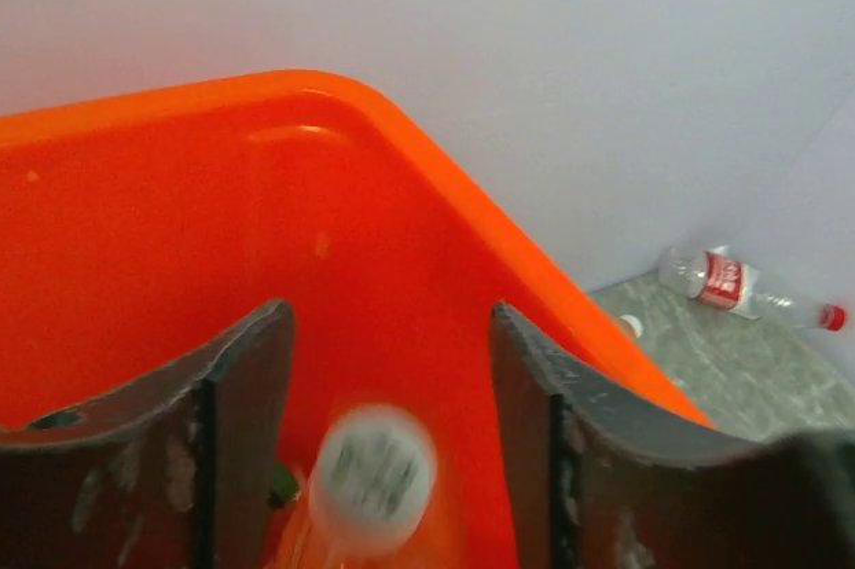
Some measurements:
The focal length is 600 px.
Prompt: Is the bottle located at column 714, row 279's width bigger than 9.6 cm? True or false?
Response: False.

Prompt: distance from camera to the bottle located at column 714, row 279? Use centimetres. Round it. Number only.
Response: 74

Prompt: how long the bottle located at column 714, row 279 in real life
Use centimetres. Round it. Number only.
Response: 23

